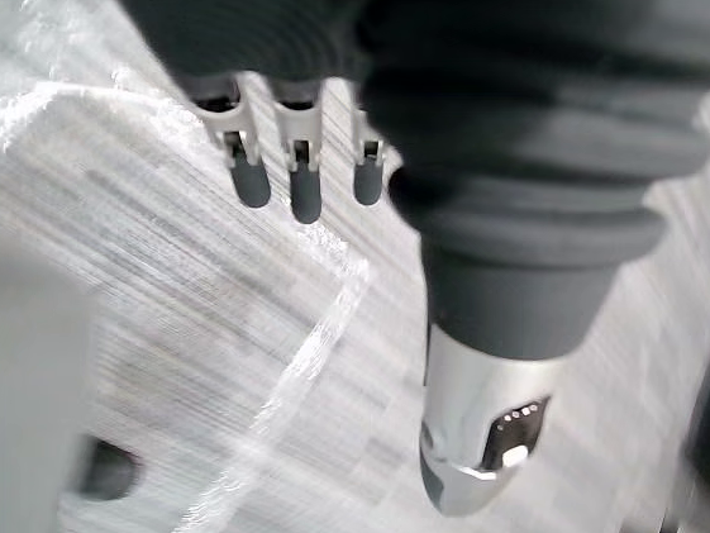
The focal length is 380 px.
distance camera the point at 681,51
Answer in inches. Reply in plain English. Answer: Somewhere near 2.0 inches.
From where this photo was taken, how far away is the point at 148,423? Answer in inches. Reply in plain English. Answer: Around 19.4 inches.
How far does the point at 494,343 sit from the point at 681,51? Answer in inches. Reply in plain English. Answer: I'd say 2.1 inches.
quick q: the point at 689,148 under 1 inch from the cam? Write 1 for yes and 0 for no. Answer: 0
